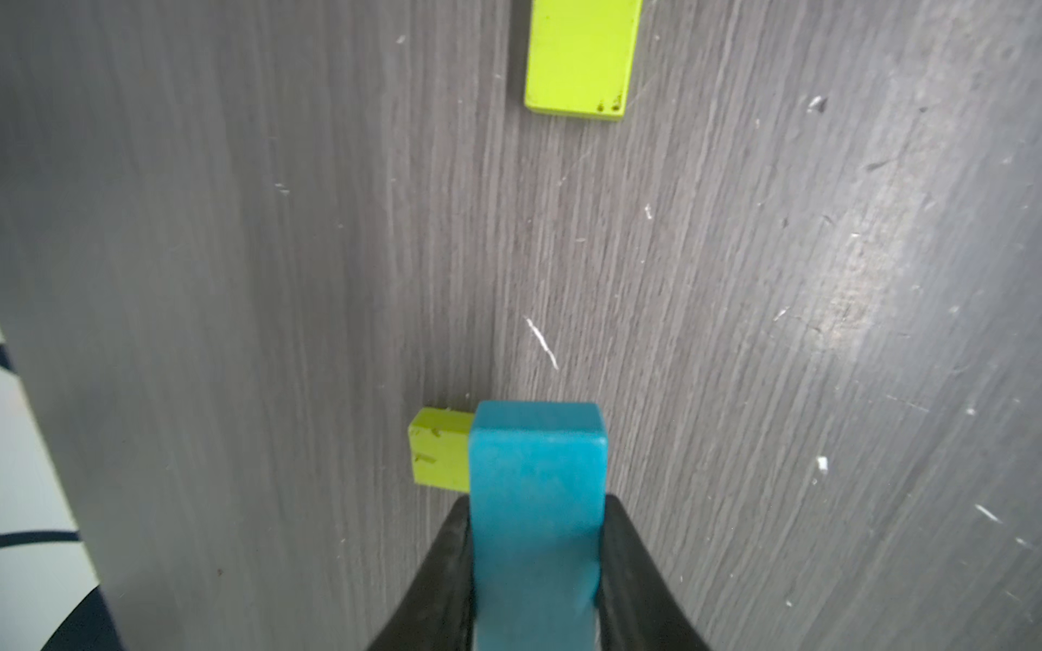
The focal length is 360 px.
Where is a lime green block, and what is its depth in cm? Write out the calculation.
Position in the image: (584, 32)
Opposite edges: (528, 51), (632, 60)
Size in pixels = sqrt((632 - 528)^2 + (60 - 51)^2) = 104 px
Actual size ≈ 2.9 cm
Distance = focal length * actual size / size in pixels = 360 * 2.9 / 104 = 10.0 cm
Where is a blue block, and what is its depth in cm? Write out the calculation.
Position in the image: (537, 444)
Opposite edges: (472, 526), (601, 526)
Size in pixels = 601 - 472 = 129 px
Actual size ≈ 2.6 cm
Distance = focal length * actual size / size in pixels = 360 * 2.6 / 129 = 7.3 cm
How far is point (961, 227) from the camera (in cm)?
10.8
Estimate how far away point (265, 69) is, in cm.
13.4
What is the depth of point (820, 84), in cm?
10.4
